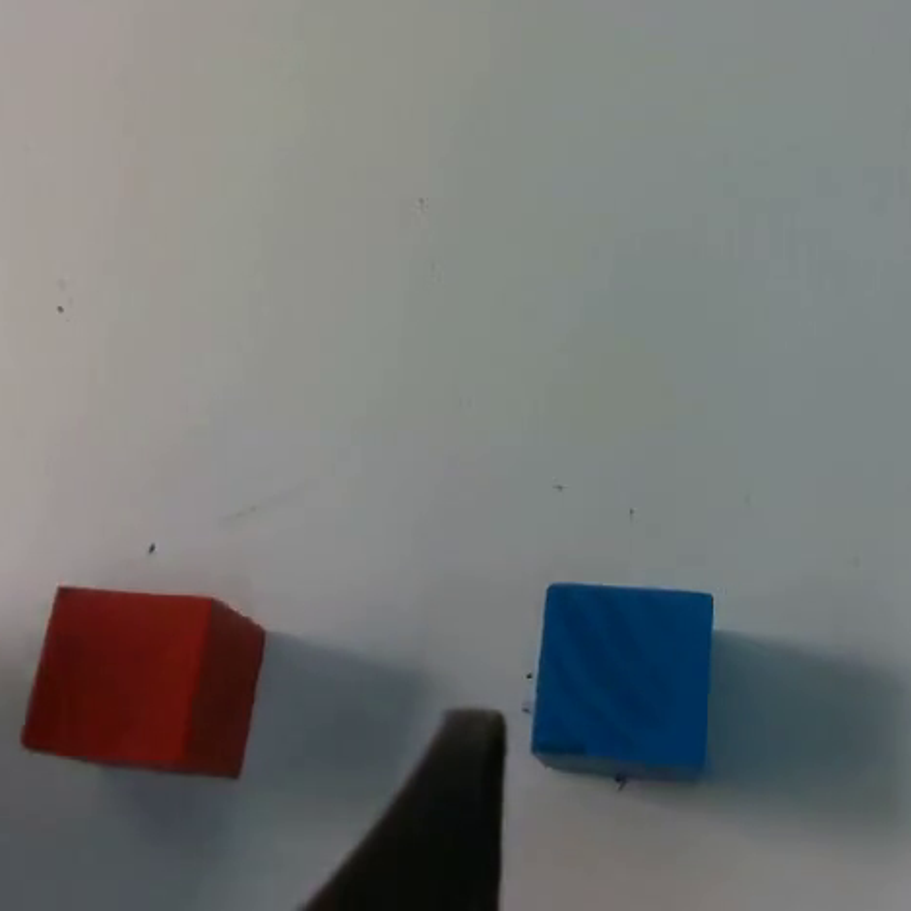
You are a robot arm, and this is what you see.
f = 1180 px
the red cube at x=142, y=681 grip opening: 0.067 m
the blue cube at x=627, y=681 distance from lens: 0.334 m
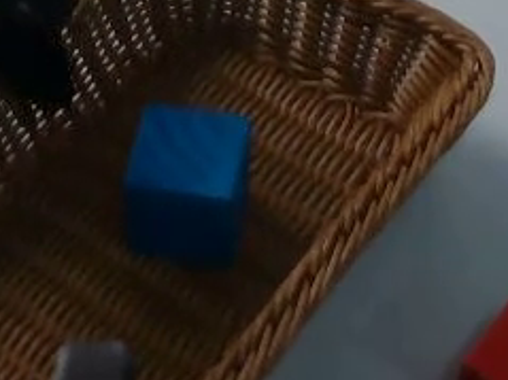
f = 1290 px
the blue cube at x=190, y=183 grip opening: 0.053 m
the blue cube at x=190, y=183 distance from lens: 0.563 m
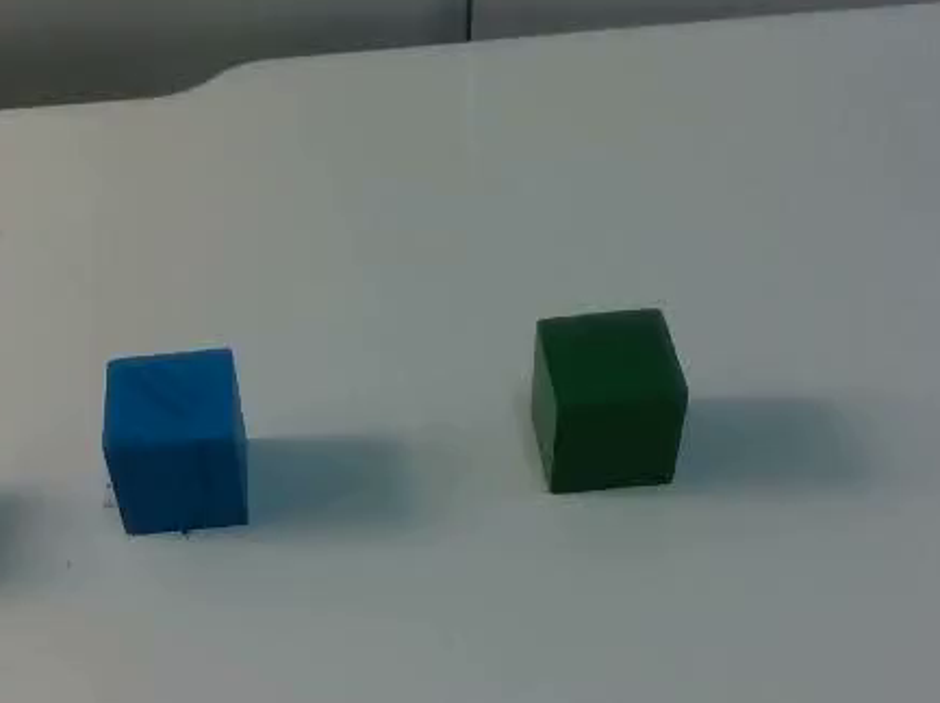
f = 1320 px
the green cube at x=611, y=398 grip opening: 0.059 m
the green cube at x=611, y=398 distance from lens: 0.483 m
